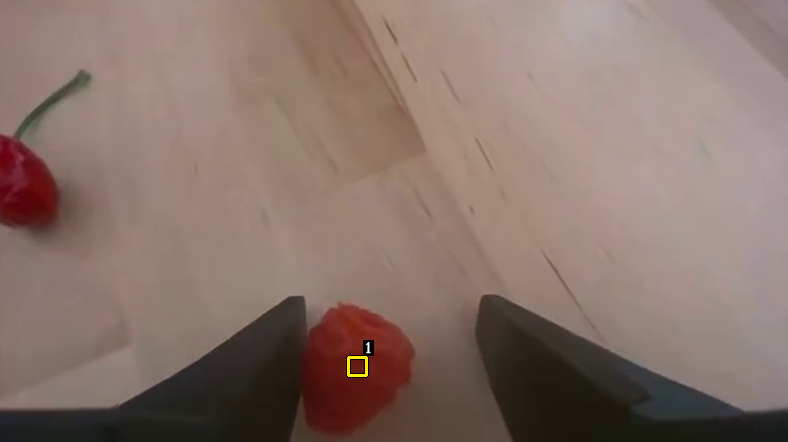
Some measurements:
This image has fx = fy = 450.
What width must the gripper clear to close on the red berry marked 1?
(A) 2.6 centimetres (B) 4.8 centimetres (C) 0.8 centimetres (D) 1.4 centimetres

(A)

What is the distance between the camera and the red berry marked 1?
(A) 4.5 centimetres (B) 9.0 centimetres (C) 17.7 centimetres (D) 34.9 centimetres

(B)

